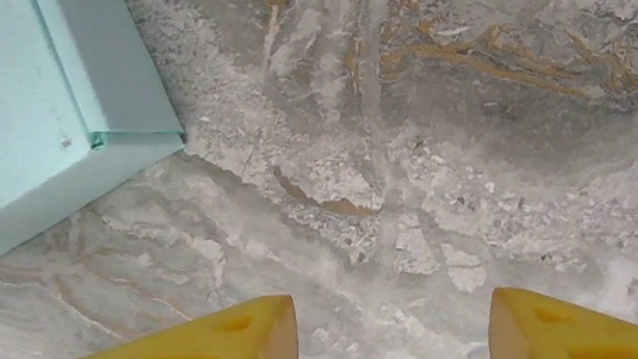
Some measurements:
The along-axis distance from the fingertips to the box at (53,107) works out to 80mm.
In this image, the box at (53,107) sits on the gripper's left.
